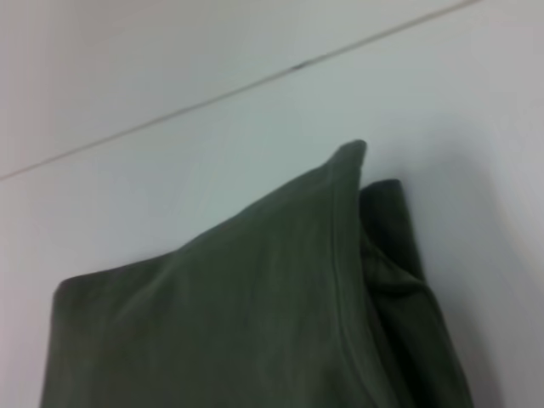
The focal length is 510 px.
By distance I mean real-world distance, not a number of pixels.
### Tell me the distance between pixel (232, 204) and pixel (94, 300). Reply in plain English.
That's roughly 12.4 centimeters.

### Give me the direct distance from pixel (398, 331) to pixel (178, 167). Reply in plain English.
~22.3 centimeters

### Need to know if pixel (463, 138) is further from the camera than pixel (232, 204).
no

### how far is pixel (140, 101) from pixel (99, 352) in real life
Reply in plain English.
Roughly 23.1 centimeters.

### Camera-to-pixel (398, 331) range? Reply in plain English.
It's about 24.3 centimeters away.

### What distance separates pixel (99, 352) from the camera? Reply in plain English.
Looks like 34.8 centimeters.

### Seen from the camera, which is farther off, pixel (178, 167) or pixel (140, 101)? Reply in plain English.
Farther: pixel (140, 101)

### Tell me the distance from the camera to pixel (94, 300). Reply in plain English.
It's about 37.3 centimeters away.

